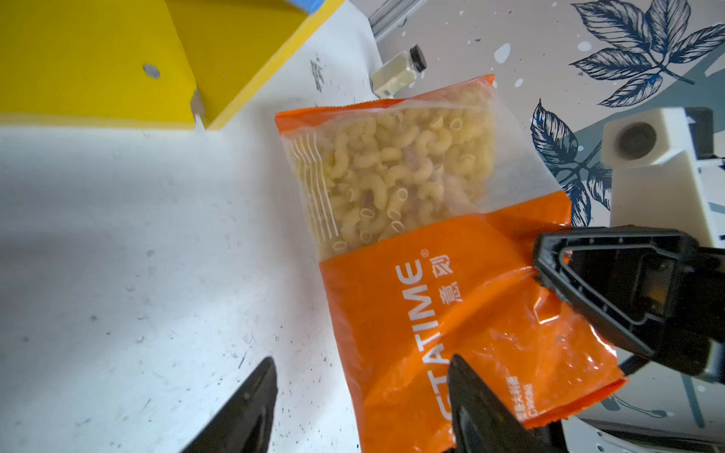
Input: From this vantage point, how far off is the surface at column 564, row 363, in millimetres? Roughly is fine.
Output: 152 mm.
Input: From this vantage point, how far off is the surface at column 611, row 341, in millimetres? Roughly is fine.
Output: 140 mm.
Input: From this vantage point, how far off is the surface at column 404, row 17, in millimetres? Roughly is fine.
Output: 640 mm.
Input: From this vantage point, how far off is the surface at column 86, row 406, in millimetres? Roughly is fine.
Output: 127 mm.
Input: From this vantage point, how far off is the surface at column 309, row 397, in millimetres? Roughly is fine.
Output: 226 mm.
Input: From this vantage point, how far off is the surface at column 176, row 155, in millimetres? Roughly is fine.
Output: 191 mm.
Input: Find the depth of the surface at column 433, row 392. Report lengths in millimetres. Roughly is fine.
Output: 150 mm.
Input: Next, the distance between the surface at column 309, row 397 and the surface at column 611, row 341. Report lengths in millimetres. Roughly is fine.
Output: 220 mm.
